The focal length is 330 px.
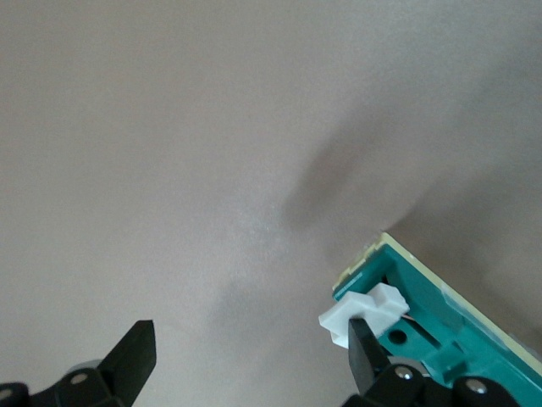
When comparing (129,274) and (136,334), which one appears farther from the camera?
(129,274)

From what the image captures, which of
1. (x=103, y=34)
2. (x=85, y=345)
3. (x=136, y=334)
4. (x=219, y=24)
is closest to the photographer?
(x=136, y=334)

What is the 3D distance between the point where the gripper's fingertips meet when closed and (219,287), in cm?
8.0

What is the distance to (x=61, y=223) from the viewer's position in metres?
0.276

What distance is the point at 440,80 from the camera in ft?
0.530

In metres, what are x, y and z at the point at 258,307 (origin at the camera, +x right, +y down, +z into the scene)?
(-0.010, 0.072, 0.232)

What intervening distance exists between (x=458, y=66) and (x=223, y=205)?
0.501 feet

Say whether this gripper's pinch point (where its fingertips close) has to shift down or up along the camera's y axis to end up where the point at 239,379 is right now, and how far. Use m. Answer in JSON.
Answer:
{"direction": "down", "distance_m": 0.078}

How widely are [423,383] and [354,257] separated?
10.3 cm

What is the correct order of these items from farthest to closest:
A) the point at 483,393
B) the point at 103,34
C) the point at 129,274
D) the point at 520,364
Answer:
1. the point at 129,274
2. the point at 103,34
3. the point at 520,364
4. the point at 483,393

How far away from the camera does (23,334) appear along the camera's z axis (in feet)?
1.126

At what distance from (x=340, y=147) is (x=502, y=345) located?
0.130 meters

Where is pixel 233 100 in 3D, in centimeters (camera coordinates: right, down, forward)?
(-2.4, -6.3, 19.9)

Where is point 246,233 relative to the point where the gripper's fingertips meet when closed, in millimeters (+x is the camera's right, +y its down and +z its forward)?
(-7, -41, 55)

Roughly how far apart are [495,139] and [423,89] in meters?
0.043

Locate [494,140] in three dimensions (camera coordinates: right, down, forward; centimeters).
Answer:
(10.9, -3.2, 16.1)

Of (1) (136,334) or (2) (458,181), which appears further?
(2) (458,181)

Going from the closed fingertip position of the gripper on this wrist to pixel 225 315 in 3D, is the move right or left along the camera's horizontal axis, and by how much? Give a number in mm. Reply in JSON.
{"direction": "left", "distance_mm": 24}

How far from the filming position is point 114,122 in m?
0.230

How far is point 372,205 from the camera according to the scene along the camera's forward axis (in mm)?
188

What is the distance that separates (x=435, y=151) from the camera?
0.170 m

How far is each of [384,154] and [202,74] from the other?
11.9 cm

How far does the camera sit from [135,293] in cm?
26.9

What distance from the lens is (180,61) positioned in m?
0.204

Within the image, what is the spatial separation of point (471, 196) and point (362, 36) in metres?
0.100

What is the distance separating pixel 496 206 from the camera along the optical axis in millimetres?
168

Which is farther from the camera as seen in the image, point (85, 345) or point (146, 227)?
point (85, 345)
